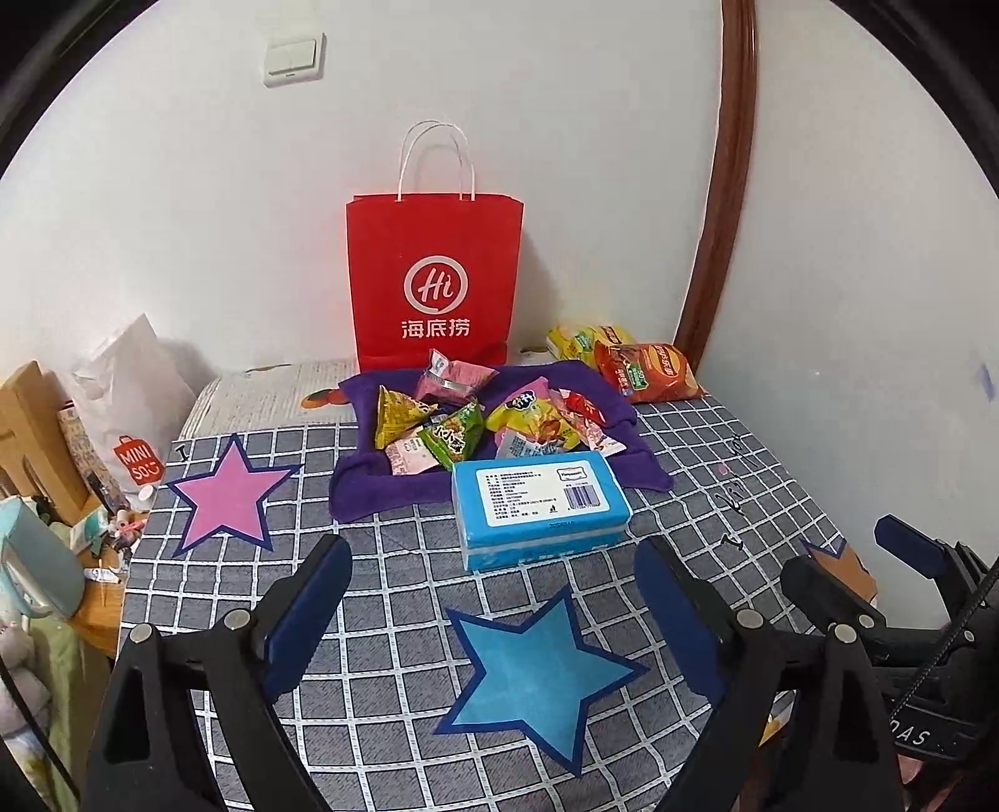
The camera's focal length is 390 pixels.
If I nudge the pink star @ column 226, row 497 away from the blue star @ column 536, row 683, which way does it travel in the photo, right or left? left
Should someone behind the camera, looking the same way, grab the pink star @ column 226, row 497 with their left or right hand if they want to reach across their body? right
